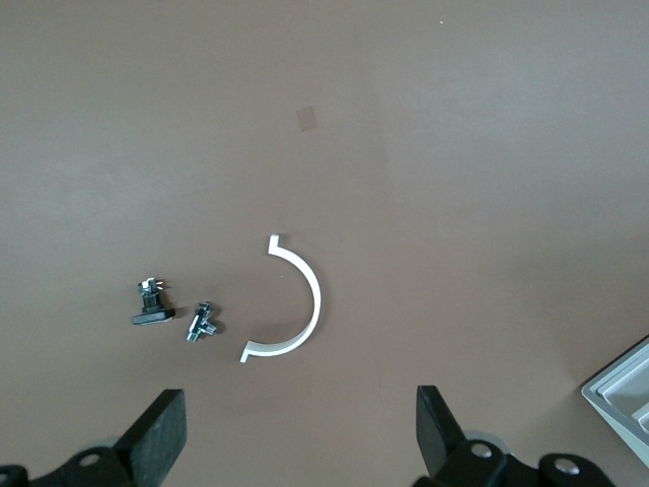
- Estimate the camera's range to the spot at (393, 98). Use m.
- 0.530 metres
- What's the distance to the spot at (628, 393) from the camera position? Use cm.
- 54.6 centimetres
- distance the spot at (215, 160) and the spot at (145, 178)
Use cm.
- 10.5 centimetres
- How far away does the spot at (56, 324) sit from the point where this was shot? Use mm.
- 598 millimetres
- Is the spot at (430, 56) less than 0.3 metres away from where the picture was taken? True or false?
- false
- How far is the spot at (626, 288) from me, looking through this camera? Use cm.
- 55.8 centimetres
